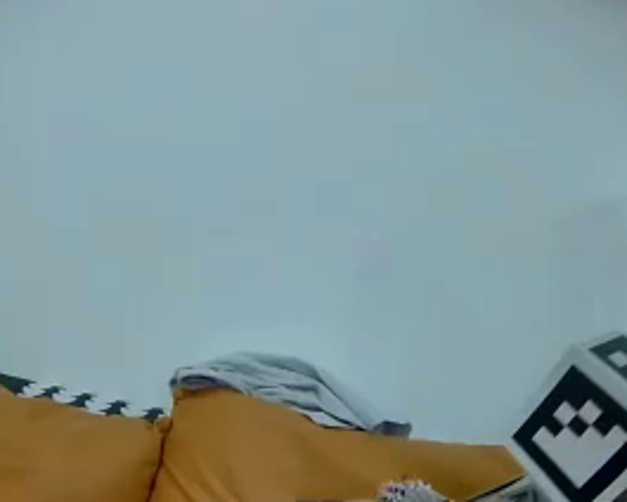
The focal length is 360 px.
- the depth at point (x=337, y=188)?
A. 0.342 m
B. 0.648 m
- B
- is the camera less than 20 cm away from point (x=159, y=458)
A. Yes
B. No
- B
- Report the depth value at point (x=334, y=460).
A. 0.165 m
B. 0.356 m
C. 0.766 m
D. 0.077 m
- B
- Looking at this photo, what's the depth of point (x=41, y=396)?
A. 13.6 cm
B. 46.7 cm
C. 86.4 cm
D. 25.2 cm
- B
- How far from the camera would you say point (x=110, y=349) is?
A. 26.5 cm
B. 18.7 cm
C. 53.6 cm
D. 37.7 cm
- C
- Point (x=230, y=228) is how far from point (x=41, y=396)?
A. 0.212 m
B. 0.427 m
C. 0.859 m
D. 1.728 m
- B
